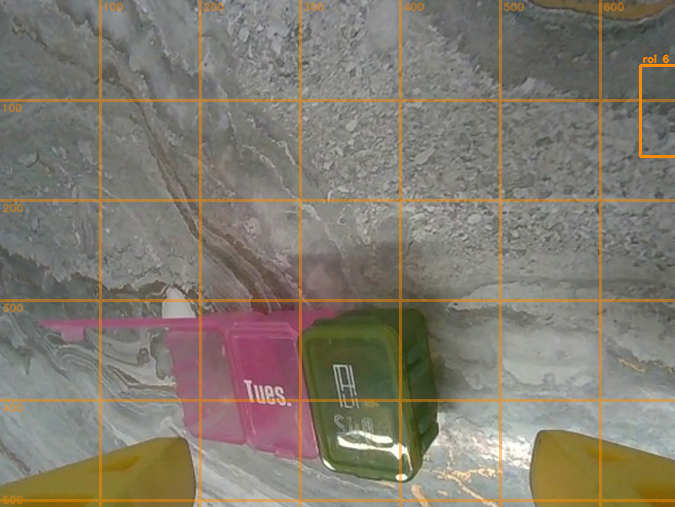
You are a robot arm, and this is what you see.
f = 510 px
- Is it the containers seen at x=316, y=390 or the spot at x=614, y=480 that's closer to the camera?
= spot at x=614, y=480
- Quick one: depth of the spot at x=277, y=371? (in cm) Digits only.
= 14.1
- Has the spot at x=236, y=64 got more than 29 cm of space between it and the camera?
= No.
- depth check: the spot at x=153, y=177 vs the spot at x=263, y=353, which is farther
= spot at x=153, y=177
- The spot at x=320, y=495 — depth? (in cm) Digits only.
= 17.4
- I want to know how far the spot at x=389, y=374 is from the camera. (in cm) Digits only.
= 12.0
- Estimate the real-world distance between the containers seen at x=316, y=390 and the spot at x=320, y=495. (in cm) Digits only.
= 6.3
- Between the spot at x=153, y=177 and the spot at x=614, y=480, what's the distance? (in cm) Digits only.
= 17.0
